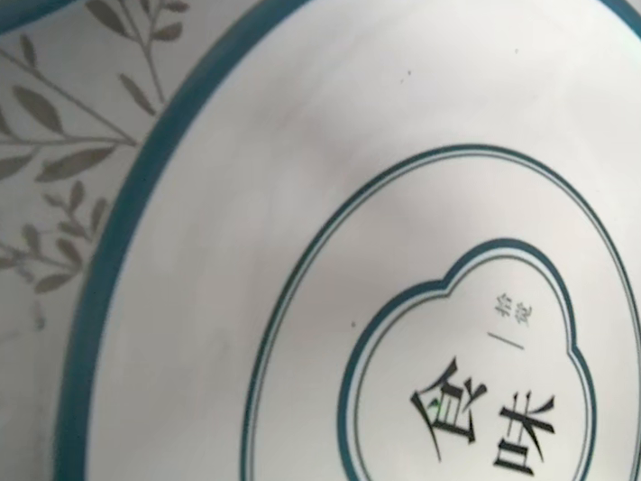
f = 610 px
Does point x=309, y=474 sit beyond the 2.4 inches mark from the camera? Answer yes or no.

Yes

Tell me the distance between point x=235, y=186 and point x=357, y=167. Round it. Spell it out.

One inch

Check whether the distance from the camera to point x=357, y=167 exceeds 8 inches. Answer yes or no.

No

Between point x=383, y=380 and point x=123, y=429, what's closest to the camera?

Point x=123, y=429

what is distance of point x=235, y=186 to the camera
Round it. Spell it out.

Four inches

